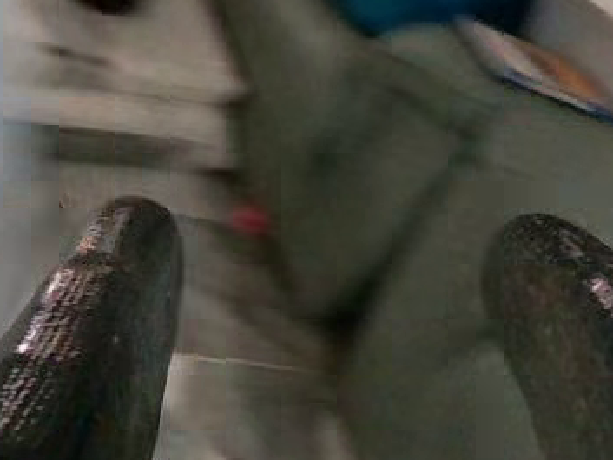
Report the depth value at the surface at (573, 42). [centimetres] It's about 93.4 centimetres away.
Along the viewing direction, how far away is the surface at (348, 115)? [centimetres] Around 96.2 centimetres.
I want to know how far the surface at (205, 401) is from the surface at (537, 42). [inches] About 27.1 inches, straight-line.
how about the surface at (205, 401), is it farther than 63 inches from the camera No.
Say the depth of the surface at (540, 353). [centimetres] About 8.6 centimetres.
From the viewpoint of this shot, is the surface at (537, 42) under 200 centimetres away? Yes.
